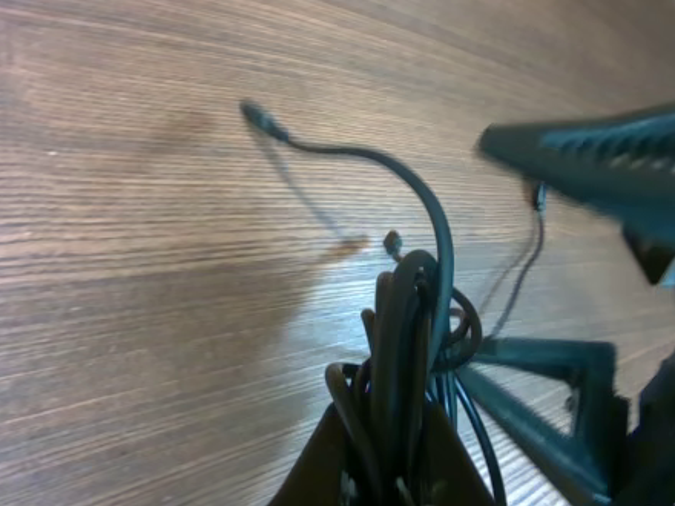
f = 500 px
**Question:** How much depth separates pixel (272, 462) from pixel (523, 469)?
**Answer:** It's 100 mm deeper.

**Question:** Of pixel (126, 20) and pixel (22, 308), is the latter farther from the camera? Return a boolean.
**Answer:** False

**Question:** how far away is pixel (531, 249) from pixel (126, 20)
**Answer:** That's roughly 306 mm.

